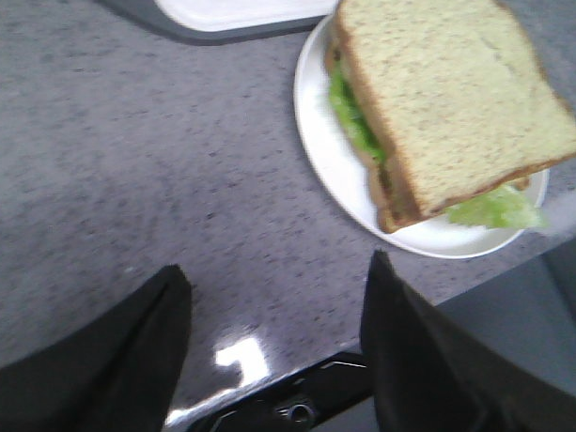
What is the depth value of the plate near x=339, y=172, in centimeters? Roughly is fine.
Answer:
29
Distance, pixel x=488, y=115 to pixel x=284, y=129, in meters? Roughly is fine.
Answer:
0.12
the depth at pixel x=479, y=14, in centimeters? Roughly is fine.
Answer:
27
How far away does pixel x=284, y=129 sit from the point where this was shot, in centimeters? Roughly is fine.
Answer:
29
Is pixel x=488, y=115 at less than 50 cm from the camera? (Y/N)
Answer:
Y
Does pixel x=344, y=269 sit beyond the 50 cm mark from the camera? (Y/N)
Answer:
N
